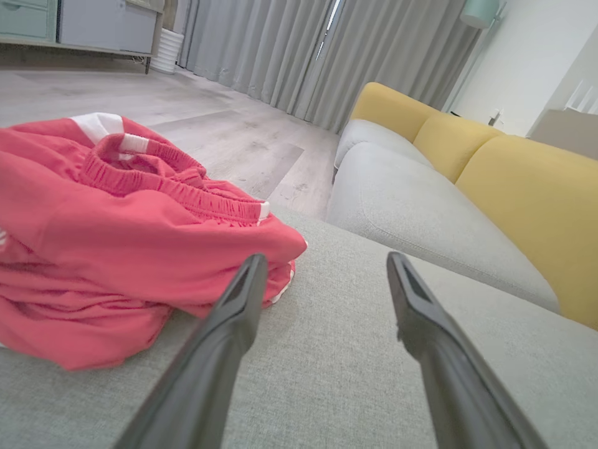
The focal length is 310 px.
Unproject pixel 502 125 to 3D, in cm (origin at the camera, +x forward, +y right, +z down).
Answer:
(192.9, 135.1, -66.2)

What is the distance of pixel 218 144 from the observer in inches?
69.70

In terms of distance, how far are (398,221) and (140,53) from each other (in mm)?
2645

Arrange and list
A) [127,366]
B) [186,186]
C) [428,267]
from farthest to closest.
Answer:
[428,267] > [186,186] > [127,366]

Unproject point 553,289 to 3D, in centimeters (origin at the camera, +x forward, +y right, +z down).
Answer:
(73.9, 67.7, 17.1)

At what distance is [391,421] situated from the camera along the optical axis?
0.661 ft

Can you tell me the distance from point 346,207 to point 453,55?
3.298 meters

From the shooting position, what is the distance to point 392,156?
131.4cm

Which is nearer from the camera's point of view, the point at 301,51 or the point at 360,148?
the point at 360,148

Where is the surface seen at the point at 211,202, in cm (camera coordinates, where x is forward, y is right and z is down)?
(22.9, -6.3, -1.6)

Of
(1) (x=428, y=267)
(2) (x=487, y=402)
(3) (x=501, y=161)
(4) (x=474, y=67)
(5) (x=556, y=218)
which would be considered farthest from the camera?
(4) (x=474, y=67)

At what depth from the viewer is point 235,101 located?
118.99 inches

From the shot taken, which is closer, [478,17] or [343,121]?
[478,17]

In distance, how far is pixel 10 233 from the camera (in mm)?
164

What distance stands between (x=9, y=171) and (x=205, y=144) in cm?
162.4

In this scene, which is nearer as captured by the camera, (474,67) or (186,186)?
(186,186)

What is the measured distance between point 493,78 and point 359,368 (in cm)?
289.3

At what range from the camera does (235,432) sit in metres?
0.171

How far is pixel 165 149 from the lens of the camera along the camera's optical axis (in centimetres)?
26.6

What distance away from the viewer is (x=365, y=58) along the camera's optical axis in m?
3.286

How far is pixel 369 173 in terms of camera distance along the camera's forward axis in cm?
98.2

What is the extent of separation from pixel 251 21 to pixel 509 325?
12.478 ft

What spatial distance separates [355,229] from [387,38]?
328.5cm
